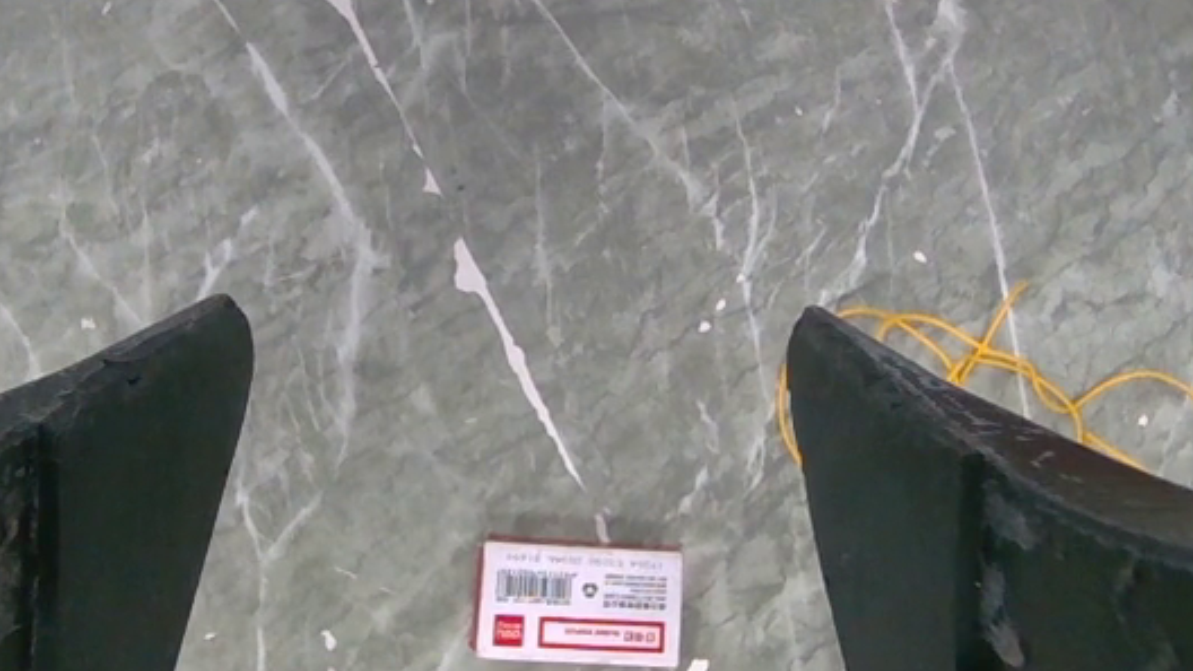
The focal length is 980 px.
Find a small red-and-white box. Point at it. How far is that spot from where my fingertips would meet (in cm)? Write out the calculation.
Where the fingertips would meet: pixel (515, 322), depth ≈ 14.9 cm
Small red-and-white box: pixel (581, 602), depth ≈ 32.9 cm
Forward = object depth - fingertip depth = 32.9 - 14.9 = 18.0 cm
Right of the fingertips ≈ 1.5 cm
Down from the fingertips ≈ 11.6 cm
Straight-line distance = sqrt(forward^2 + right^2 + down^2) = sqrt(18.0^2 + 1.5^2 + 11.6^2) = 21.5 cm
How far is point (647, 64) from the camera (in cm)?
39.6
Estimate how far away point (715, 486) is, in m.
0.36
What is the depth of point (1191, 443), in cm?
38.3
